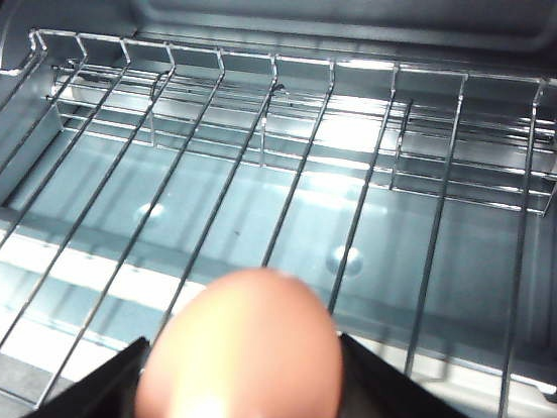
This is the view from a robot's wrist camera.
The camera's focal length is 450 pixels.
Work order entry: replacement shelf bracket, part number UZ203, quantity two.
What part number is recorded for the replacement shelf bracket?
The recorded part number is UZ203.
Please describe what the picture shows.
A gripper holds a smooth, orange-brown, egg-shaped object above a metal wire rack, with a shiny grey surface beneath the rack.
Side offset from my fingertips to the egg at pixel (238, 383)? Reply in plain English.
Around 0.2 cm left.
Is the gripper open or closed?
Closed around an object.
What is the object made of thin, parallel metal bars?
It is a metal wire rack.
